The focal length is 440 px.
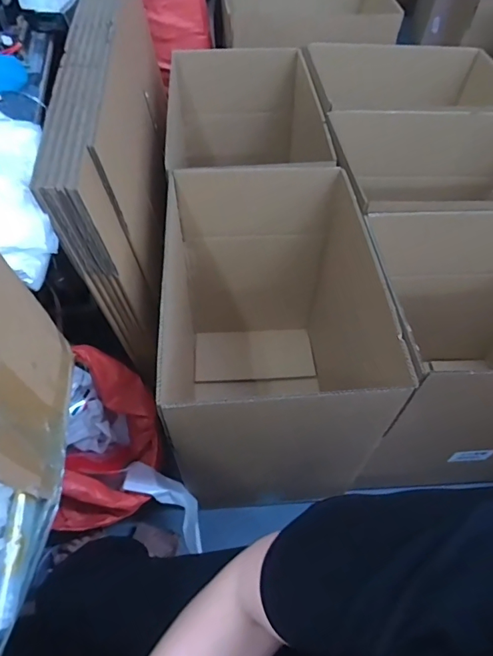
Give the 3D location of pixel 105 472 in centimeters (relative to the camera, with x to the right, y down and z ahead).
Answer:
(-27.6, 28.3, 85.7)

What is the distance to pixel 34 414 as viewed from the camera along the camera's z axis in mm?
412

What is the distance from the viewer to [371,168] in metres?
1.446

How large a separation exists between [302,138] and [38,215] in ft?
3.256

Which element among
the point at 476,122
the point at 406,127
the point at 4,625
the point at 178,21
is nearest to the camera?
the point at 4,625

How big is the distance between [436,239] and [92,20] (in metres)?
0.983

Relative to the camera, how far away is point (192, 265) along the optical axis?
1.129 metres

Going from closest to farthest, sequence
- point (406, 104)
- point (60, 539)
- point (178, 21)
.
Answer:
1. point (60, 539)
2. point (178, 21)
3. point (406, 104)

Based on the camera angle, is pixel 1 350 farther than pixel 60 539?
No

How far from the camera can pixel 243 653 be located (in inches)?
13.30

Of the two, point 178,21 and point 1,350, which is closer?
point 1,350

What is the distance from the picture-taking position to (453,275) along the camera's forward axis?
127.0 cm

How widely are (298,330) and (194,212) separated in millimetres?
501

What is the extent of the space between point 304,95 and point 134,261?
2.652 feet

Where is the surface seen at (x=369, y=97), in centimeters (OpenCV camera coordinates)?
(47.8, -89.7, 170.4)

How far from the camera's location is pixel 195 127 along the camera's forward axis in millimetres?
1460

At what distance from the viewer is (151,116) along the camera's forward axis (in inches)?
45.87

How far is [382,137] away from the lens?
1.326 m

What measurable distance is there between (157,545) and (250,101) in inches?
51.07

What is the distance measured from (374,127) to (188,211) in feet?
2.290

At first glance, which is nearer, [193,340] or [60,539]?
[60,539]

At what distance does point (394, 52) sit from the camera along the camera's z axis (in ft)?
5.108

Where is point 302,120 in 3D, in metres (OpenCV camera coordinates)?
(0.172, -0.637, 1.341)
